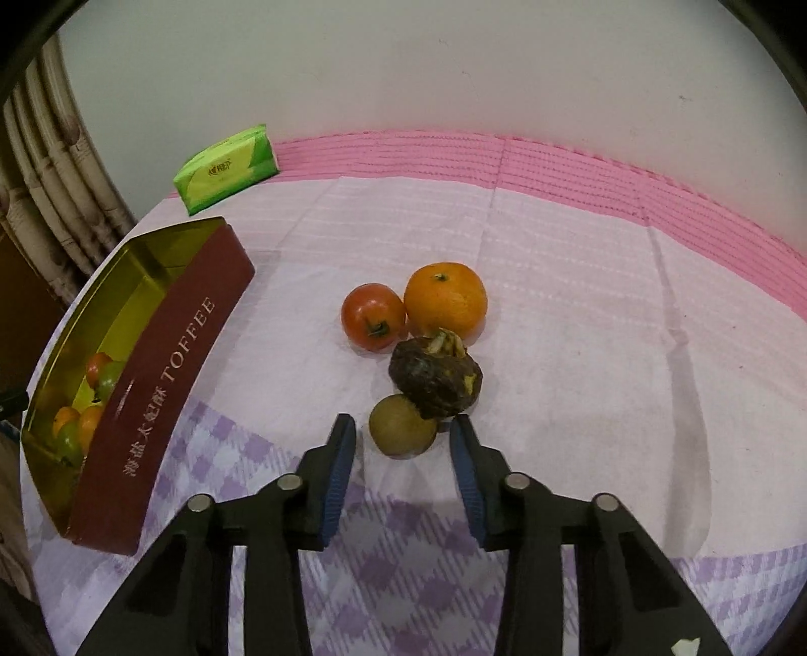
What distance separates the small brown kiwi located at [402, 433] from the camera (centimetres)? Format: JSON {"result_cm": 11.4}
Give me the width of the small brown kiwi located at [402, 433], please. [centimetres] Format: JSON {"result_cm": 2.7}
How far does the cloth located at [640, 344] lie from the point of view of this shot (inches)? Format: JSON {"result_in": 5.4}
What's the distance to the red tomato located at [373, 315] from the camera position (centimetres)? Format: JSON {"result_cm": 14.1}
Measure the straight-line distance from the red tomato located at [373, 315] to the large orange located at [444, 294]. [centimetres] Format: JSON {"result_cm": 3.3}
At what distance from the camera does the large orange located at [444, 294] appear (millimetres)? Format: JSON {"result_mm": 137}
